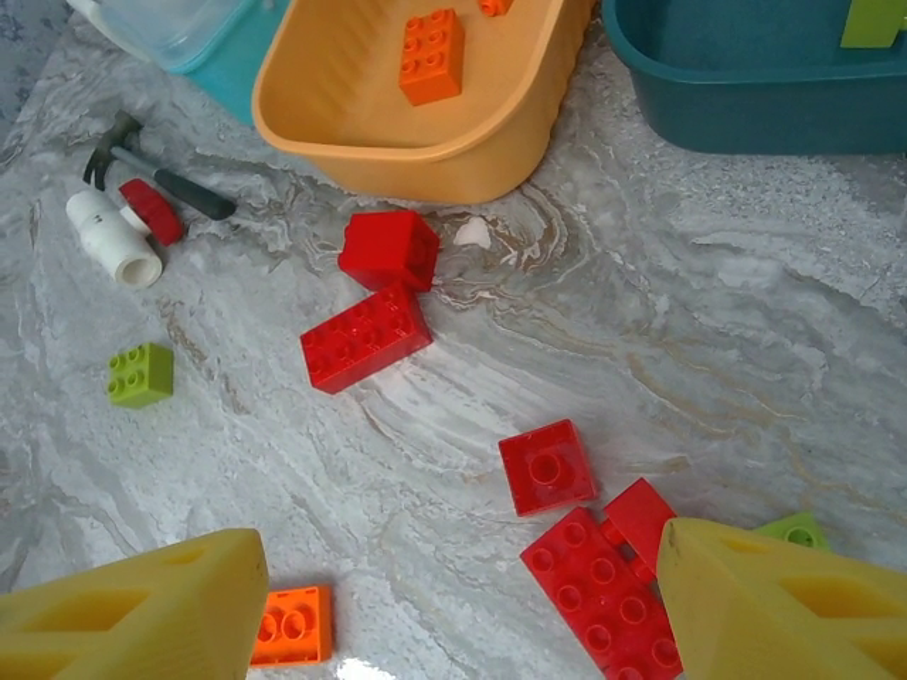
If the picture were mirrored horizontally, on which side of the red block at (379, 332) would the lime brick at (139, 381) show up, right or left?
Right.
Suppose the lime brick at (139, 381) stays put and the red block at (379, 332) is blown toward it. Would the red block at (379, 332) drift to the right in the photo?
No.
